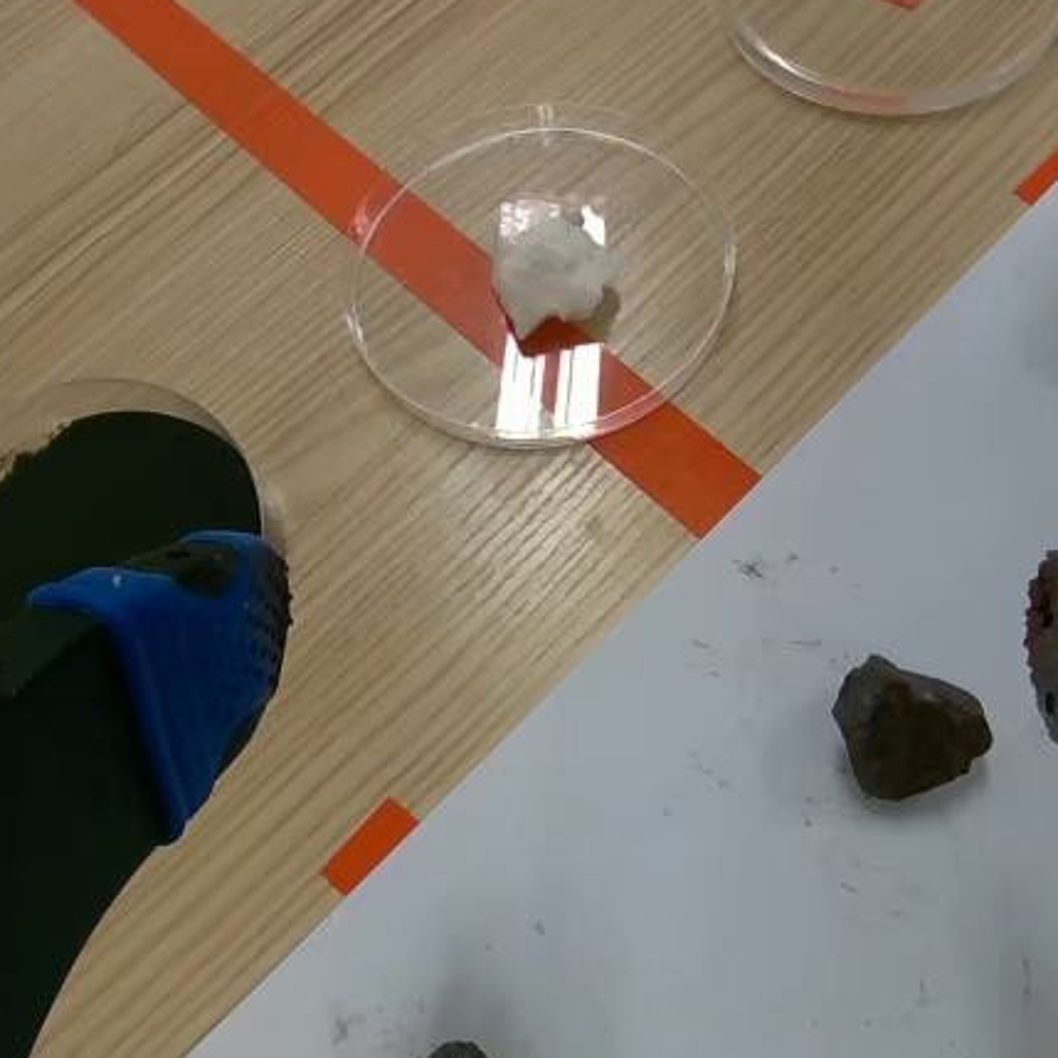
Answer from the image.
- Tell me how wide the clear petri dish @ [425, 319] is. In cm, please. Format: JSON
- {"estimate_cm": 9.3}
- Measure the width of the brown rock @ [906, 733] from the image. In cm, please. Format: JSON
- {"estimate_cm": 2.3}
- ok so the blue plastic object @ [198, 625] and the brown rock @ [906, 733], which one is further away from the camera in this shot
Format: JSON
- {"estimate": "brown rock"}
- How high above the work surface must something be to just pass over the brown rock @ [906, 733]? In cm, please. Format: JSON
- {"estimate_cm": 2.3}
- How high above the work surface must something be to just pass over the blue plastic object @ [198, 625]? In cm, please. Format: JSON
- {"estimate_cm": 11.1}
